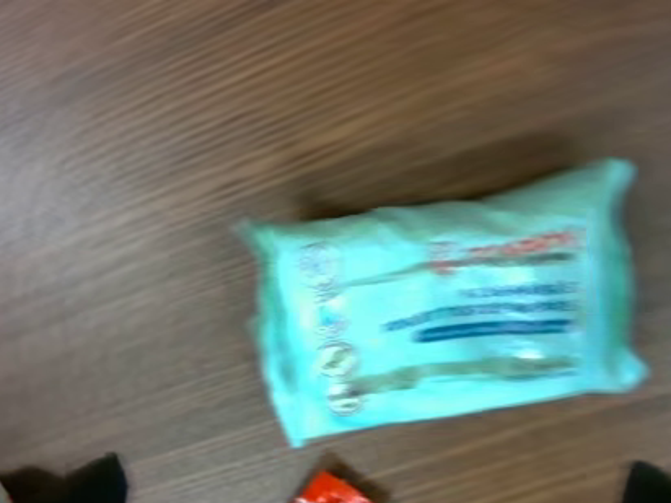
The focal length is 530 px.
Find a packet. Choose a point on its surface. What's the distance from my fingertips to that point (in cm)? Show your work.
Where the fingertips would meet: pixel (371, 485), depth ≈ 9.5 cm
Packet: pixel (445, 308), depth ≈ 15.9 cm
Ahead = object depth - fingertip depth = 15.9 - 9.5 = 6.4 cm
Right of the fingertips ≈ 2.2 cm
Down from the fingertips ≈ -3.0 cm
Straight-line distance = √(ahead² + right² + down²) = √(6.4² + 2.2² + (-3.0)²) = 7.4 cm
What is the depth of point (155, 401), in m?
0.210
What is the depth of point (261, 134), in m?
0.182
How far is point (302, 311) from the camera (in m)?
0.164
